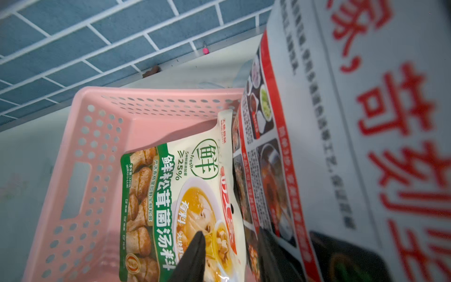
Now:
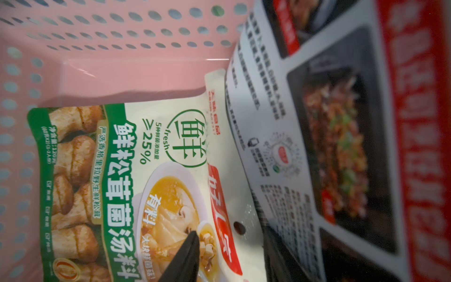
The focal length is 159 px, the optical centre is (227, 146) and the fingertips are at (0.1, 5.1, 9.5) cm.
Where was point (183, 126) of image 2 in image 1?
[201, 151]
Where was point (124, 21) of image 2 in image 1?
[174, 101]
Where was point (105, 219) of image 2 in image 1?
[155, 221]
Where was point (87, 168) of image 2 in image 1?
[146, 187]
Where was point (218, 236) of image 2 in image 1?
[227, 229]
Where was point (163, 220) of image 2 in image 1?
[190, 220]
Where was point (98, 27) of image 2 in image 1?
[158, 103]
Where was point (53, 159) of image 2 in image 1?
[129, 185]
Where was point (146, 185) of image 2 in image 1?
[179, 195]
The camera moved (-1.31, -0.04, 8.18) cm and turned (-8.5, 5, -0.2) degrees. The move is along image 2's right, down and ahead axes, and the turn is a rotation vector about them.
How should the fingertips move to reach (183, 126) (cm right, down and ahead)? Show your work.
Match in image 1: (201, 151)
Lens distortion: small
Without the rotation = (201, 151) rotated by (8.5, -5, 0.2) degrees = (186, 127)
Shift in x = 186 - 183 = 3 px, too small to triangulate
Depth: about 13.4 cm
Right of the camera = (x - centre x) * depth / focal length = (183 - 227) * 13.4 / 159 = -3.7 cm
Down from the camera = (y - centre y) * depth / focal length = (126 - 146) * 13.4 / 159 = -1.7 cm
Offset = (right, down, depth) - fingertips = (-3.7, -1.7, 13.4) - (0.1, 5.1, 9.5) = (-3.8, -6.8, 3.9) cm
Between the fingers? no
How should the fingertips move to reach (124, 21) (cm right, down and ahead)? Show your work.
Match in image 1: (174, 101)
Lens distortion: small
Without the rotation = (174, 101) rotated by (8.5, -5, 0.2) degrees = (155, 72)
Shift in y = 72 - 21 = 51 px
Pixels from centre = 72 - 146 = -74 px
Depth = (focal length * move down - pixels from centre * move ahead) / shift = (159 * (-0.04) - (-74) * 8.18) / 51 = (-6.36 - (-605.32)) / 51 = 598.96 / 51 = 11.7 cm
Right of the camera: about -7.6 cm
Down from the camera: about -8.6 cm
Offset = (right, down, depth) - fingertips = (-7.6, -8.6, 11.7) - (0.1, 5.1, 9.5) = (-7.7, -13.7, 2.2) cm
Between the fingers? no
